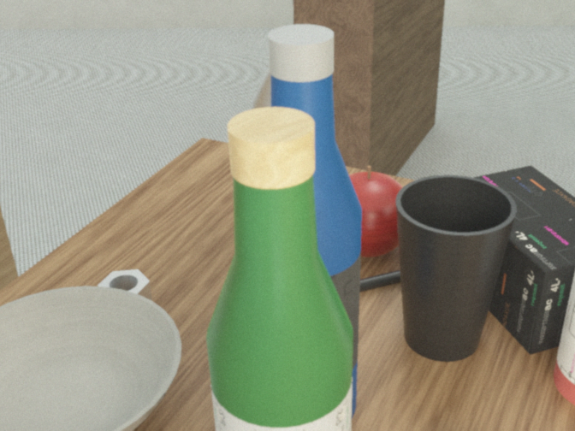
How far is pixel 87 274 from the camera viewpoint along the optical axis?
0.584 metres

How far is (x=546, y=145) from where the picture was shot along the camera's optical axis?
9.248 ft

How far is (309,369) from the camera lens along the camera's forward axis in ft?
0.931

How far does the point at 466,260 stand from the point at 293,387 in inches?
7.38

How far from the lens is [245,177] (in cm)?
25.7

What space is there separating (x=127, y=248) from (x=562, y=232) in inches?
13.14

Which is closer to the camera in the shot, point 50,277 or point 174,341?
point 174,341

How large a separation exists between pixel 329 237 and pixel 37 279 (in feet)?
0.997

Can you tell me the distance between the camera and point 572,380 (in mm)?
449

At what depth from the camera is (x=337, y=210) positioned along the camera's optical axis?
1.206 feet

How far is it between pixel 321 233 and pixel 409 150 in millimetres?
2417

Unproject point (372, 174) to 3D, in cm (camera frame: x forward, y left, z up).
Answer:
(58.0, -6.6, 3.2)

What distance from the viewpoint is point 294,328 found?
27.9 centimetres

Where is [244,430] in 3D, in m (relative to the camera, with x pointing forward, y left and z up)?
(0.301, 0.017, -0.086)

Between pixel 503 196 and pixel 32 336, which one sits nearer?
pixel 503 196

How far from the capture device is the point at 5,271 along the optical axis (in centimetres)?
105.7
